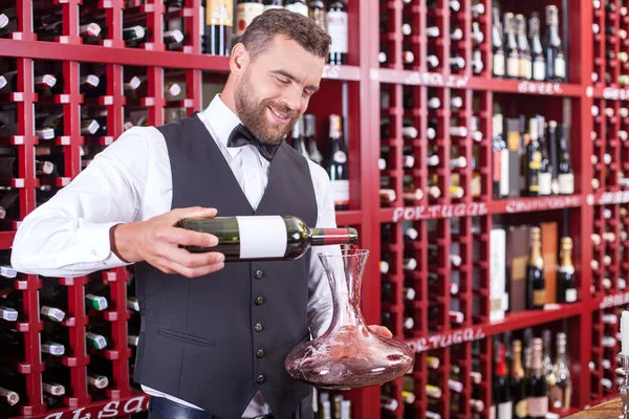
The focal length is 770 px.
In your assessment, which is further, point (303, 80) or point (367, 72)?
point (367, 72)

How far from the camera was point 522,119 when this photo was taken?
142 inches

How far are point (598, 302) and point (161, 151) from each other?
279 centimetres

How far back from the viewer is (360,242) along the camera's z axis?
2.79 meters

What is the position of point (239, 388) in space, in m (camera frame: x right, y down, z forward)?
(-0.17, 0.39, 1.70)

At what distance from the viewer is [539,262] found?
3.67 metres

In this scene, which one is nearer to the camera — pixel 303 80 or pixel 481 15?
pixel 303 80

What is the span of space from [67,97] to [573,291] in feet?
8.58

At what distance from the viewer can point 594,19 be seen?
386 centimetres

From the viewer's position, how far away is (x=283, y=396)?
1.76 m

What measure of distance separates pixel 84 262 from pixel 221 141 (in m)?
0.58

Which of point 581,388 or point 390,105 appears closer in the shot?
point 390,105

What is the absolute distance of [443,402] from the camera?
10.3 ft

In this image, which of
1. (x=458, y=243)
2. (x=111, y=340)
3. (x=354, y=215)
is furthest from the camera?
(x=458, y=243)

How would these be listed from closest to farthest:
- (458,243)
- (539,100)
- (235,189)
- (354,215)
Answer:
(235,189), (354,215), (458,243), (539,100)

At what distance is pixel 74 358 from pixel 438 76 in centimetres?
173

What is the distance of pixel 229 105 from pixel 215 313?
506 millimetres

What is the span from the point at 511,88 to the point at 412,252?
0.83 metres

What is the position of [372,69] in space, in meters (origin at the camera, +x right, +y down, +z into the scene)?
(0.21, -0.50, 2.78)

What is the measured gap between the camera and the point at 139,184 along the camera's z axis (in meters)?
1.68

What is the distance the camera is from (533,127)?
11.9 ft

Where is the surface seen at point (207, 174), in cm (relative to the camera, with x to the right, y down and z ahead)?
(-24, -8, 173)

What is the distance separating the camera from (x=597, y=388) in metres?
3.93
